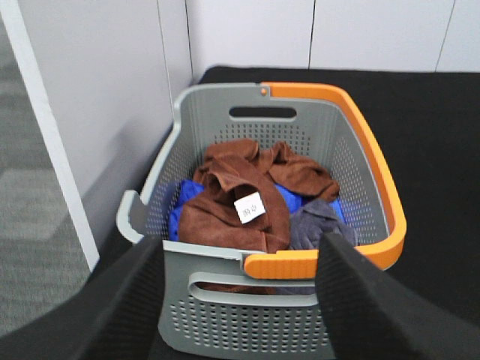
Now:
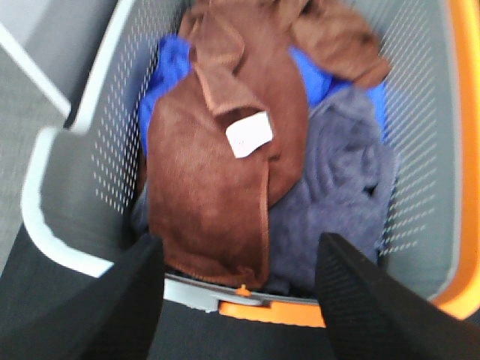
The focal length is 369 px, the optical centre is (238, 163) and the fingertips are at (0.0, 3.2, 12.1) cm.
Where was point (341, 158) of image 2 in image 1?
[316, 234]
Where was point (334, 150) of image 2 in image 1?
[310, 230]
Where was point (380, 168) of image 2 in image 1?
[345, 237]
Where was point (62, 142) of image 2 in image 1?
[137, 199]
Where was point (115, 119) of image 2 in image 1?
[156, 216]
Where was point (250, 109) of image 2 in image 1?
[249, 187]
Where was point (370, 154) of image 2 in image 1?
[336, 231]
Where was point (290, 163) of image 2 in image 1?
[280, 235]
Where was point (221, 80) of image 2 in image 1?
[229, 176]
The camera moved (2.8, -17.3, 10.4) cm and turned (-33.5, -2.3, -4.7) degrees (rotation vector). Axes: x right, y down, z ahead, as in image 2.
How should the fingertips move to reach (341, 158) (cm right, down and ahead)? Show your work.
Same point in image 1: (316, 234)
Lens distortion: small
Corrected for the turn = (316, 234) rotated by (33.5, 2.3, 4.7) degrees = (340, 17)
Parallax in y = 17 - 158 = -141 px
Pixels from centre = 17 - 163 = -146 px
Depth = (focal length * move down - pixels from centre * move ahead) / parallax = (369 * (-17.3) - (-146) * 10.4) / (-141) = (-6383.7 - (-1518.4)) / (-141) = -4865.3 / (-141) = 34.5 cm
Right of the camera = (x - centre x) * depth / focal length = (341 - 238) * 34.5 / 369 = 9.6 cm
Down from the camera = (y - centre y) * depth / focal length = (158 - 163) * 34.5 / 369 = -0.5 cm
Offset = (right, down, depth) - fingertips = (9.6, -0.5, 34.5) - (0.0, 3.2, 12.1) = (9.6, -3.7, 22.4) cm
Between the fingers? no
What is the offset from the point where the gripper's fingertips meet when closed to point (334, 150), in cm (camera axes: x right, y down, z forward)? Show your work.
Same point in image 1: (310, 230)
Lens distortion: small
Corrected for the turn = (310, 230) rotated by (33.5, 2.3, 4.7) degrees = (335, 12)
Parallax in y = 12 - 150 = -138 px
Pixels from centre = 12 - 163 = -151 px
Depth = (focal length * move down - pixels from centre * move ahead) / parallax = (369 * (-17.3) - (-151) * 10.4) / (-138) = (-6383.7 - (-1570.4)) / (-138) = -4813.3 / (-138) = 34.9 cm
Right of the camera = (x - centre x) * depth / focal length = (334 - 238) * 34.9 / 369 = 9.1 cm
Down from the camera = (y - centre y) * depth / focal length = (150 - 163) * 34.9 / 369 = -1.2 cm
Offset = (right, down, depth) - fingertips = (9.1, -1.2, 34.9) - (0.0, 3.2, 12.1) = (9.1, -4.4, 22.8) cm
Between the fingers? no
